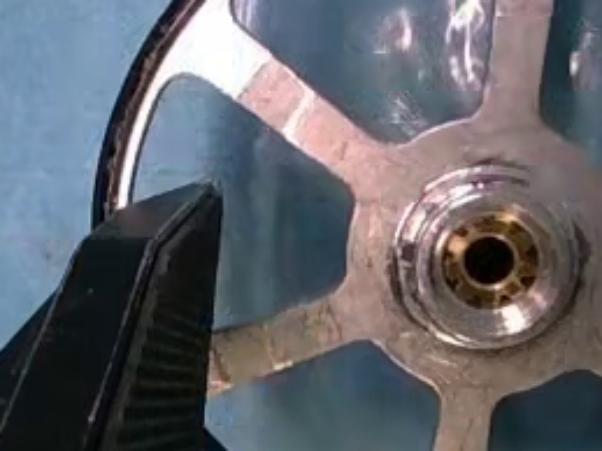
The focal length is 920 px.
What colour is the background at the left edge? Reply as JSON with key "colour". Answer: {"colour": "blue"}
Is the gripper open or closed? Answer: Only one black finger is clearly in view, so I can't tell whether the gripper is open or closed.
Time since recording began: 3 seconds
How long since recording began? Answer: 3 seconds
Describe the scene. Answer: A spoked metal wheel with a brass-coloured centre sits in front of a blue background, with part of its dark rim showing. A black gripper finger reaches in from the lower left. Some shiny reflections are visible between the spokes near the top.
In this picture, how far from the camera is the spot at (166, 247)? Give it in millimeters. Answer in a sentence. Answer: Looking through the camera, the spot at (166, 247) is about 86 mm away.
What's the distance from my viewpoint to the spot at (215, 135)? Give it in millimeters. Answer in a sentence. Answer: Looking through the camera, the spot at (215, 135) is about 139 mm away.
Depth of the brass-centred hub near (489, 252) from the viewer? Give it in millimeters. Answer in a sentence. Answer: The distance from the camera to the brass-centred hub near (489, 252) is 94 mm.
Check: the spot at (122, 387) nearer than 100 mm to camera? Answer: yes
